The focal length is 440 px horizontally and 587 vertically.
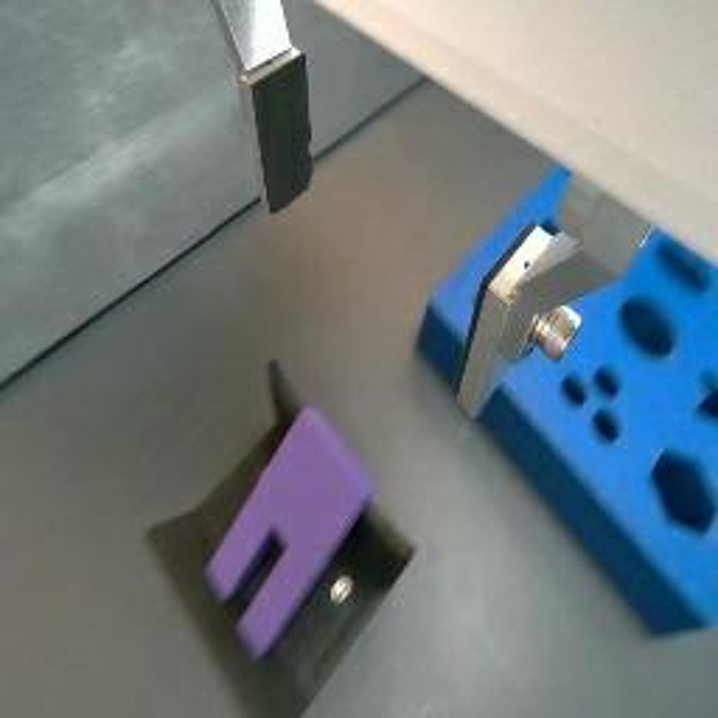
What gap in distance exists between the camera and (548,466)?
0.303 m

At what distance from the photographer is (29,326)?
12.91 inches

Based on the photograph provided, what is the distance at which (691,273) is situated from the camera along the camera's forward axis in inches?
14.41

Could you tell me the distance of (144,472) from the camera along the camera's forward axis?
0.312 m

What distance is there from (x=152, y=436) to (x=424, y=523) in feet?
0.672

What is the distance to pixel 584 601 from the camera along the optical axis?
300 mm

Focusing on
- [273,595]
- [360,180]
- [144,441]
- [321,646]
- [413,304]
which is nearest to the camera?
[273,595]

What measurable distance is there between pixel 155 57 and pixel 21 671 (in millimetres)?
343

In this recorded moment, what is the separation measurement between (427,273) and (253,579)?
24.3cm

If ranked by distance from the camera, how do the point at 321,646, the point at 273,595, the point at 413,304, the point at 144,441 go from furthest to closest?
the point at 413,304 → the point at 144,441 → the point at 321,646 → the point at 273,595

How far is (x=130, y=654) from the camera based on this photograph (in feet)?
0.880

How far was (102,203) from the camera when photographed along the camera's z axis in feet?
1.133

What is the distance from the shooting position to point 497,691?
0.275 m

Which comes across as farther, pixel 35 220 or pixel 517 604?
pixel 35 220

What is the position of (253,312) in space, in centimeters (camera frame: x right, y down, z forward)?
(-8.2, -2.9, 37.0)

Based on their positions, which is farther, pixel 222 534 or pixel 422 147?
pixel 422 147

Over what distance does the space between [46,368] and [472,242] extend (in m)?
0.373

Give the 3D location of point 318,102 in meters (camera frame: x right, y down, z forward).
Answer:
(-0.032, -0.193, 0.436)

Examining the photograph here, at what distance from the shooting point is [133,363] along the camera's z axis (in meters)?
0.344

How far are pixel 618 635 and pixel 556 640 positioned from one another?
44 mm

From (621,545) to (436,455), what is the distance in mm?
127

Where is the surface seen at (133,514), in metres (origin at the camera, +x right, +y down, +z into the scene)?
(-0.150, 0.081, 0.300)

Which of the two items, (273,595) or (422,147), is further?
(422,147)
